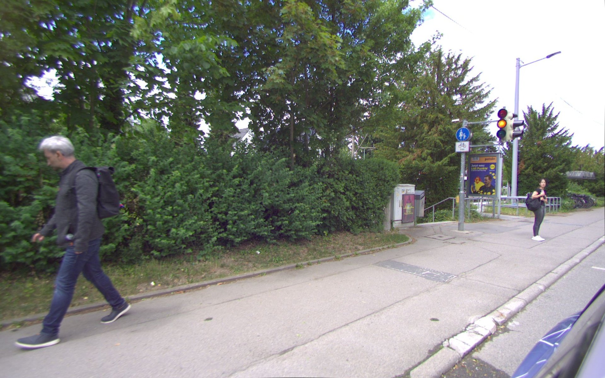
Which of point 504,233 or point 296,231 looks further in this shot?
point 504,233

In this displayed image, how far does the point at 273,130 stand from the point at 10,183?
4.71m

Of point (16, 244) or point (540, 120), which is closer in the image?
point (16, 244)

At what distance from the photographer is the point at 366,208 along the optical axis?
8.74m

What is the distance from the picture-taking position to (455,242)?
802 cm

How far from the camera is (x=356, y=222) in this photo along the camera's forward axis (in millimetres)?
8443

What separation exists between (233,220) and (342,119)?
368 centimetres

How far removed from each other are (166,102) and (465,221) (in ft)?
36.9

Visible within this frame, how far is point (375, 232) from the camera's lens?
8663mm

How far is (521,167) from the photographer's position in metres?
20.9

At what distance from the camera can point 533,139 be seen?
20.7 meters

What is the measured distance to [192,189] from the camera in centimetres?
541

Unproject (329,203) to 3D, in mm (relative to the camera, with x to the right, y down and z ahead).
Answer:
(737, 397, 7378)

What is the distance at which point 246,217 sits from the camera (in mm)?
5827

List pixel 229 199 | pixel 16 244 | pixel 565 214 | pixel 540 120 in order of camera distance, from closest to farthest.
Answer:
pixel 16 244 < pixel 229 199 < pixel 565 214 < pixel 540 120

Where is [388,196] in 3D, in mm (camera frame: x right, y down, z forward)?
(2670, 324, 9218)

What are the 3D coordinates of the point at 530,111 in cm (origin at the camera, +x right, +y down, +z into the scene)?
(1621, -497, 2186)

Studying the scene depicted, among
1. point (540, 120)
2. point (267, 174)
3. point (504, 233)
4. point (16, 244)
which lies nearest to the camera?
point (16, 244)

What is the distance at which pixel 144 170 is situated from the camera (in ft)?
16.3

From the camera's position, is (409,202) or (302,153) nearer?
(302,153)

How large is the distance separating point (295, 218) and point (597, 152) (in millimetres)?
39728

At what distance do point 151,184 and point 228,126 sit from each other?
2.01 meters

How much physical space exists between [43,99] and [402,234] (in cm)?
831
